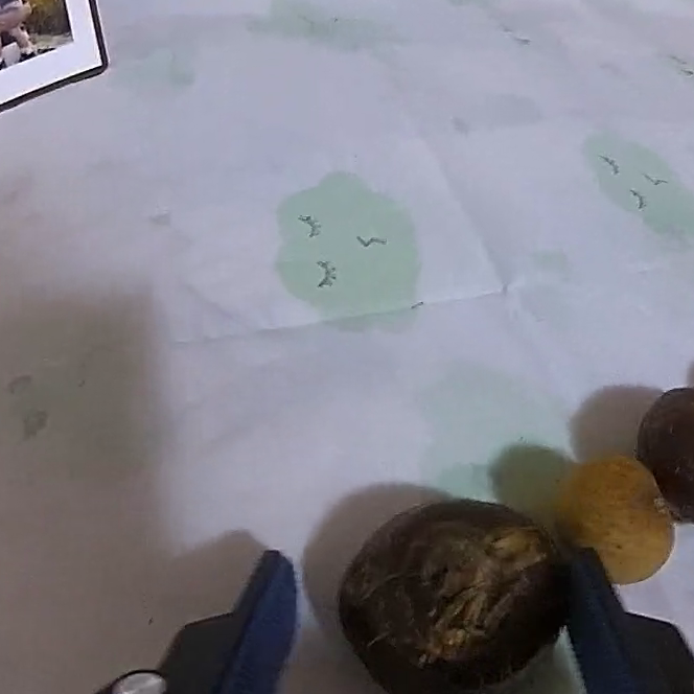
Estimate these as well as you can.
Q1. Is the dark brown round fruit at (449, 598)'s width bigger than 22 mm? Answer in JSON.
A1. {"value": true}

